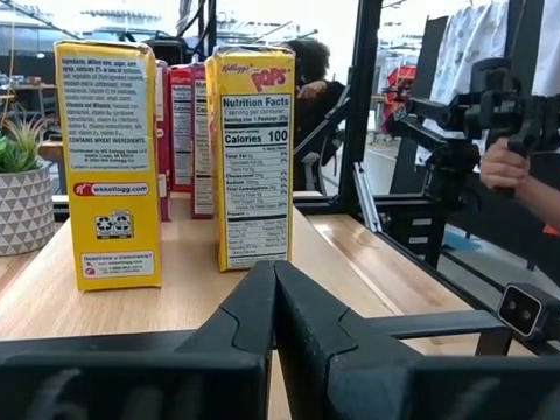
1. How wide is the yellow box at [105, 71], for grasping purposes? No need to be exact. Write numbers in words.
Four centimetres
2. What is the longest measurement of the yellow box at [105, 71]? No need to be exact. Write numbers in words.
Twelve centimetres
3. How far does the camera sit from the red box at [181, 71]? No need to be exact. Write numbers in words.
Thirty-six centimetres
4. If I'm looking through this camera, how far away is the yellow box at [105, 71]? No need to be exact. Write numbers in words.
Seventeen centimetres
